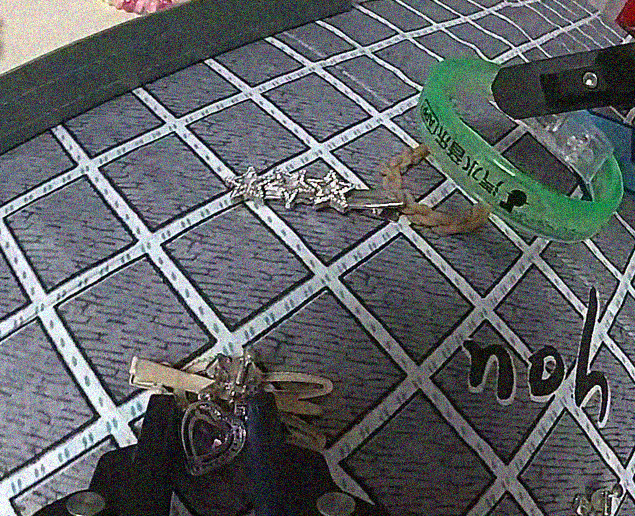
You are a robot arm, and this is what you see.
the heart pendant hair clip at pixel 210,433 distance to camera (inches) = 4.8
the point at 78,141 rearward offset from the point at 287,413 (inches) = 1.6
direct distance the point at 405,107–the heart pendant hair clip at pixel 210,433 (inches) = 6.6
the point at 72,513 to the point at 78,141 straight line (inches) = 5.8
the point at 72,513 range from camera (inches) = 2.5
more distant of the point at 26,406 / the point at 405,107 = point at 405,107
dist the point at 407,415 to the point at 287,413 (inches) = 1.4
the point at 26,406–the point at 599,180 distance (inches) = 7.6
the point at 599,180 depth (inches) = 6.0
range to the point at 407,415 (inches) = 5.5
